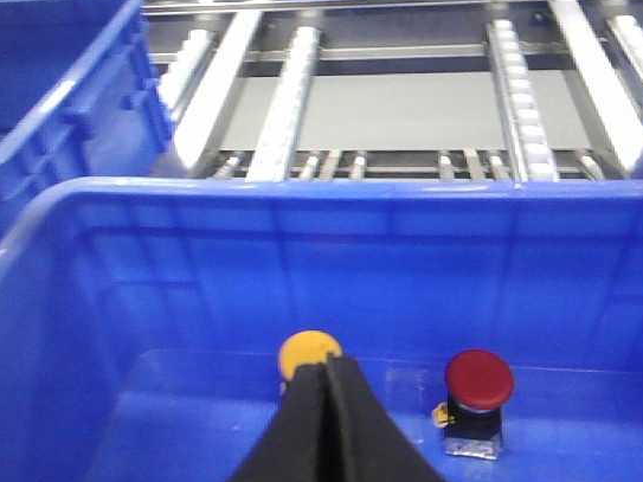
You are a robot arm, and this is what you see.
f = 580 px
### Work out how far the yellow button located at (306, 351) is from the camera's viewpoint. I need it in mm. Digits only.
345

### Can you tell how far the red button located at (480, 383) is from the camera? I need it in mm. Digits only.
324

### Can you estimate how far the yellow button located at (306, 351) is from the point at (46, 195)? I need it in mm. Digits only.
178

